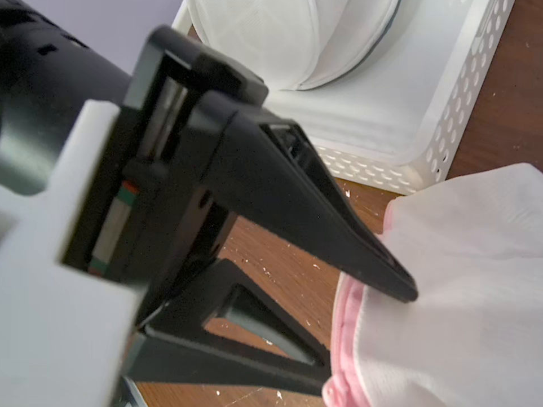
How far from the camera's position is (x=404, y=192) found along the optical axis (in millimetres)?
292

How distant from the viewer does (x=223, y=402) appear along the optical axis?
0.344 m

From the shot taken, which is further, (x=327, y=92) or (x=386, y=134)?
(x=327, y=92)

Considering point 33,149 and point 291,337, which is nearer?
point 33,149

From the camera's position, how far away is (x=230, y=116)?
0.107 meters

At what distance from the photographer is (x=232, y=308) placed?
0.540 feet

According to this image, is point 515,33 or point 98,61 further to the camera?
point 515,33

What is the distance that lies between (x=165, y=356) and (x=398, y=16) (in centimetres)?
36.7

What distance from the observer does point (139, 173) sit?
0.362 ft

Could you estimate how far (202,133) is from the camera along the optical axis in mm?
106

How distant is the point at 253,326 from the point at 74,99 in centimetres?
10.0

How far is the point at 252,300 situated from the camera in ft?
0.535

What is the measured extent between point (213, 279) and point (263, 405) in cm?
21.0

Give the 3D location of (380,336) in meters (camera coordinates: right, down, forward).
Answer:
(0.039, 0.044, 0.126)

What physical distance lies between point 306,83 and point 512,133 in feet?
0.673

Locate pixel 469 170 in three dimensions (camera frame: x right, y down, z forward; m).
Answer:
(0.154, -0.024, 0.282)

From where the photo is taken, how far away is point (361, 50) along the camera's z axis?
37.3 centimetres

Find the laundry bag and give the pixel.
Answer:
[519,346]
